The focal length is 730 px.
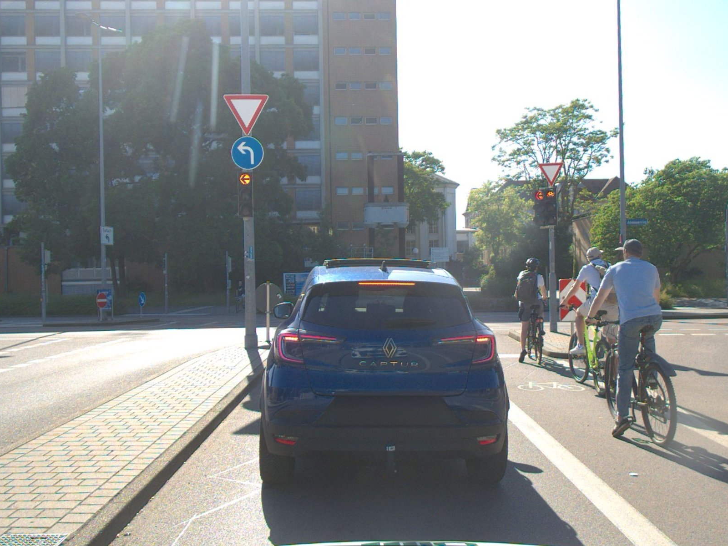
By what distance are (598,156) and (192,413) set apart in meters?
66.8

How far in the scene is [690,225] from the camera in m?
43.4

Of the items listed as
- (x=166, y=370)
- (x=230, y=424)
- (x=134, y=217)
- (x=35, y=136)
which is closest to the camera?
(x=230, y=424)

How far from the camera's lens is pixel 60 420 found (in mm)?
7818

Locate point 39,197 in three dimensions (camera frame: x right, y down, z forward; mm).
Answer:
(-22636, -5051, 51792)

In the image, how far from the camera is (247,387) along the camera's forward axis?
9.05m

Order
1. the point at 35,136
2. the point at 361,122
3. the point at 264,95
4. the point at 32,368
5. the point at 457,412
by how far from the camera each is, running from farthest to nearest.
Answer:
the point at 361,122 → the point at 35,136 → the point at 264,95 → the point at 32,368 → the point at 457,412

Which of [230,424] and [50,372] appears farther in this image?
[50,372]

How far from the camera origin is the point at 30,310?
154 feet

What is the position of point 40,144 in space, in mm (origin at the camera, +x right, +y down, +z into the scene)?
(-21867, -8286, 50116)

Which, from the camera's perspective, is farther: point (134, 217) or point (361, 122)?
point (361, 122)

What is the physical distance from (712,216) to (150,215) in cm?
3495

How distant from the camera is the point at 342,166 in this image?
7954cm

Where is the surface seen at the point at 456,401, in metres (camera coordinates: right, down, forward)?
(0.61, 0.81, 4.85)

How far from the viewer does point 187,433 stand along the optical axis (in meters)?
6.48

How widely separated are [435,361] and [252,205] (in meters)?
49.4

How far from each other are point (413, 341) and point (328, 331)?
58 cm

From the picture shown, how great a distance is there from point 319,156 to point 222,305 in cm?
3334

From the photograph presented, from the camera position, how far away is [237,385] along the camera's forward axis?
9237 mm

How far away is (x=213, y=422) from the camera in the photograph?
704 centimetres

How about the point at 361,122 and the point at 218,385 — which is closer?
the point at 218,385

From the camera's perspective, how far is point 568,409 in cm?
819

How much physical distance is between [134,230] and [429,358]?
46.4 meters
